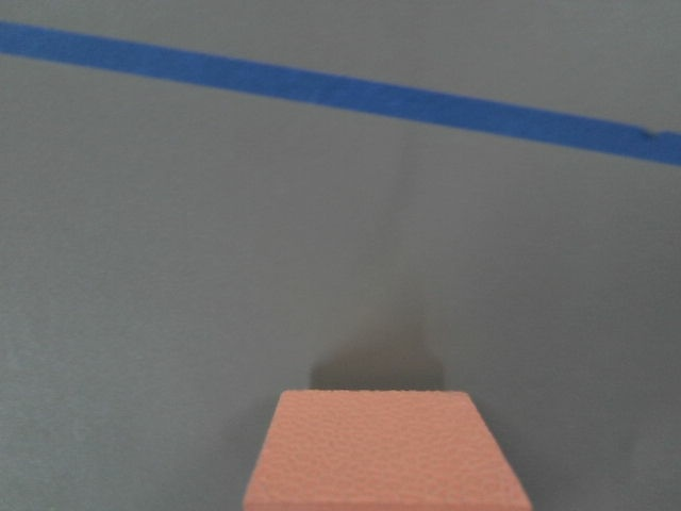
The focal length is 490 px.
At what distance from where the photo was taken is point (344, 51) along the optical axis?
0.515ft

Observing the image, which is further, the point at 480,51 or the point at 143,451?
the point at 143,451

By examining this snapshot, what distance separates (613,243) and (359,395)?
0.10m

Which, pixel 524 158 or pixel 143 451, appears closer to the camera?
pixel 524 158

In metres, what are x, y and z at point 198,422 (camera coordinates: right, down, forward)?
(-0.051, 0.059, 0.177)

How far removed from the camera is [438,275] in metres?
0.17

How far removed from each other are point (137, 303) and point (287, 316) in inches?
2.07

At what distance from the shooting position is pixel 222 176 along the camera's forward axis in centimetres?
16.4

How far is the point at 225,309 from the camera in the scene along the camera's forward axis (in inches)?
6.72

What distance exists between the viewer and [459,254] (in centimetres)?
16.5

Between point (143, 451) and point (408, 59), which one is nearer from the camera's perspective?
point (408, 59)

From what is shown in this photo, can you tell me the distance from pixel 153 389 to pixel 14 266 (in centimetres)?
6.4

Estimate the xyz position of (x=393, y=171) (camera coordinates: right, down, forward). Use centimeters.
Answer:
(1.7, -2.8, 16.2)

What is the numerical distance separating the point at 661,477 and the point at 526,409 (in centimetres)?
5.5

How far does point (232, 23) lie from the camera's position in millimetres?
157

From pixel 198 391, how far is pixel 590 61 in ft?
0.56

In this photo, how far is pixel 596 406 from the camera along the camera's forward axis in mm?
171

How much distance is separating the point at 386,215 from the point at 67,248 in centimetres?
11.0

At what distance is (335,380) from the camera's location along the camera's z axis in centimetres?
17.3

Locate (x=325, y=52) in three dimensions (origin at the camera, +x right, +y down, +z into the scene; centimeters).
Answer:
(-0.5, -6.5, 15.7)

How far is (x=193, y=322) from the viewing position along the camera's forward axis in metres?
0.17
